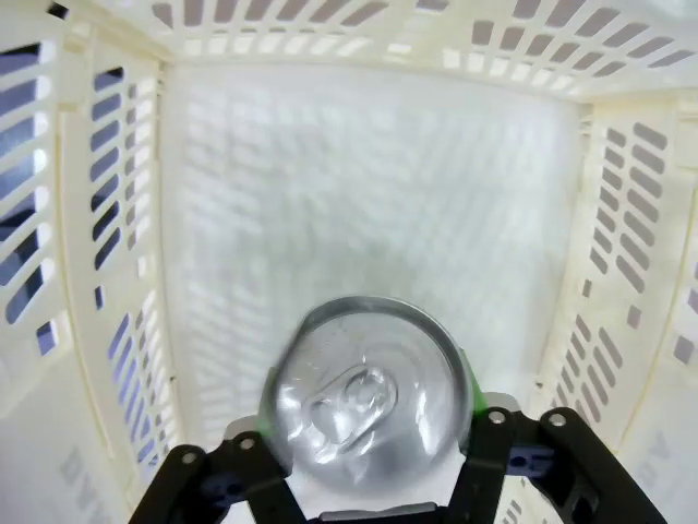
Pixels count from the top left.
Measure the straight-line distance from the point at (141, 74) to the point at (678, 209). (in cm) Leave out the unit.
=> 24.1
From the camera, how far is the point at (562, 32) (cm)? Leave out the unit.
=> 10.0
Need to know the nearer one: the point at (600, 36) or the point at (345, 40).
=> point at (600, 36)
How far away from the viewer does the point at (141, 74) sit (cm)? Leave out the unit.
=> 14.5
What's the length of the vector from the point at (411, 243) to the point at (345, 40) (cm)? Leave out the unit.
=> 10.9
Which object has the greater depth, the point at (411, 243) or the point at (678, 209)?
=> point at (411, 243)
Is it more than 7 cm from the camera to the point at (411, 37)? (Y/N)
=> Y
